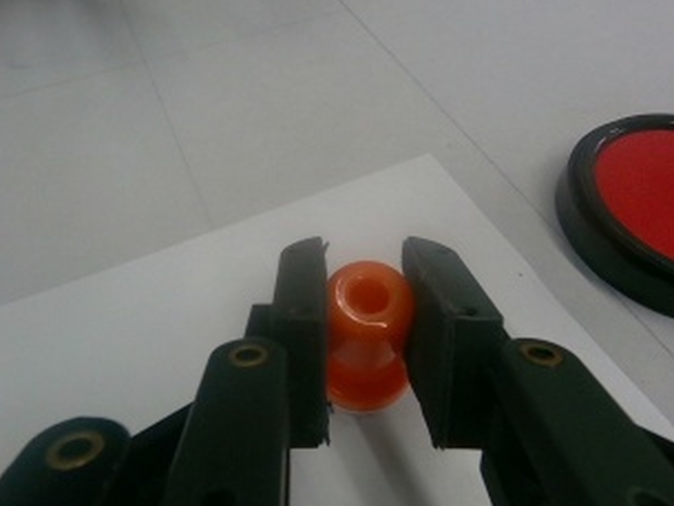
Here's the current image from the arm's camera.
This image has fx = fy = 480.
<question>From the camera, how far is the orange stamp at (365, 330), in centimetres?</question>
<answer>8.0 centimeters</answer>
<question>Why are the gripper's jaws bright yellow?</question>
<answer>The jaws aren't yellow; they are a dark, nearly black colour.</answer>
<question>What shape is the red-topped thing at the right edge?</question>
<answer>It looks round, like a shallow disc, though part of it is cut off by the edge of the photo.</answer>
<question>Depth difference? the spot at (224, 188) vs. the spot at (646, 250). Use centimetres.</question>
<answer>2.9 centimeters</answer>
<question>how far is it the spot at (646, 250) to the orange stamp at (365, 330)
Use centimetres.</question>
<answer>8.6 centimeters</answer>
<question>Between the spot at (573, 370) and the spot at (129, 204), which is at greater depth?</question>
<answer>the spot at (129, 204)</answer>
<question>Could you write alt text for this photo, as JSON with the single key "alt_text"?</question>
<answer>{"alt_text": "Dark gripper jaws holding a shiny orange object over a white sheet, with a red pad in a black rim at the right."}</answer>
